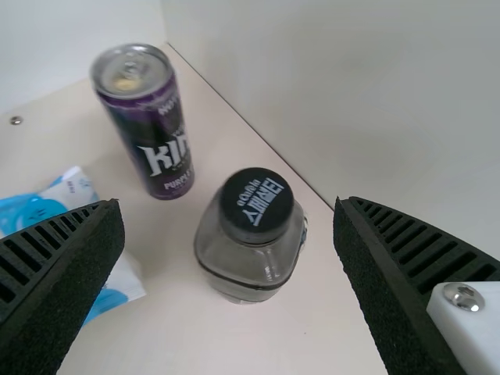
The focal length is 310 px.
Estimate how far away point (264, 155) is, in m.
0.37
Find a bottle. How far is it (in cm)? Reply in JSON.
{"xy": [252, 230], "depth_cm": 14.7}
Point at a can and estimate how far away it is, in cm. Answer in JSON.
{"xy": [133, 76], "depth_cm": 20.9}
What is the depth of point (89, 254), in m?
0.09
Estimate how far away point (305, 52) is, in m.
0.25
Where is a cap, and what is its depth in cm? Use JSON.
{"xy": [255, 199], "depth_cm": 15.4}
